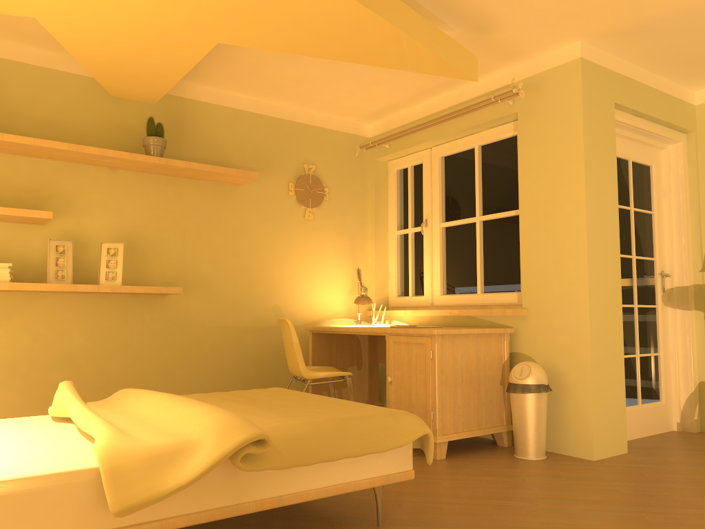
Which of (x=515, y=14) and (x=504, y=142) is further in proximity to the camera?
(x=504, y=142)

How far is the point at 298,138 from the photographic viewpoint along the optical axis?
4740 millimetres

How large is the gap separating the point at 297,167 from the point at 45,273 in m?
1.94

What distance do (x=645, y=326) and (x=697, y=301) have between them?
0.47 meters

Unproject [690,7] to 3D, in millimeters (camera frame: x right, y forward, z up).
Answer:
(1762, 3185, 1341)

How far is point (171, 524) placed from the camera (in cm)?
179

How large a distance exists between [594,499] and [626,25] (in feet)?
8.20

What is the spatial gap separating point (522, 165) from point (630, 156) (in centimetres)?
89

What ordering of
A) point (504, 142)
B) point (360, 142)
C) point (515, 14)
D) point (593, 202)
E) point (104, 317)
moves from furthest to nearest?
point (360, 142) → point (504, 142) → point (104, 317) → point (593, 202) → point (515, 14)

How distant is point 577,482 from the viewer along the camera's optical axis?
9.61ft

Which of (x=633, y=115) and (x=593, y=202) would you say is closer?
(x=593, y=202)

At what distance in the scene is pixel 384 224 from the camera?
5.12 metres

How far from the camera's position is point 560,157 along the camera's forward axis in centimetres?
364

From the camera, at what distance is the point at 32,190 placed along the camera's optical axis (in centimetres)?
362

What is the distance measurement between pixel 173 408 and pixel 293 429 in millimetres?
468

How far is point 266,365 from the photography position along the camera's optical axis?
4.45 meters

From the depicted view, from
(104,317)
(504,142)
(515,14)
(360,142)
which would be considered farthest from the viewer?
(360,142)

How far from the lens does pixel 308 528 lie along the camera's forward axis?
2.30 metres

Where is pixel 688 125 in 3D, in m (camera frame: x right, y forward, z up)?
(2.36, 4.29, 0.98)

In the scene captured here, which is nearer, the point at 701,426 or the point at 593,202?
the point at 593,202

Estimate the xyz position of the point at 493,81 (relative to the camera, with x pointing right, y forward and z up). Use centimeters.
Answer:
(94, 409, 123)

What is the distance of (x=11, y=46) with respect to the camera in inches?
142

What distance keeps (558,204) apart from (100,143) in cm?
286
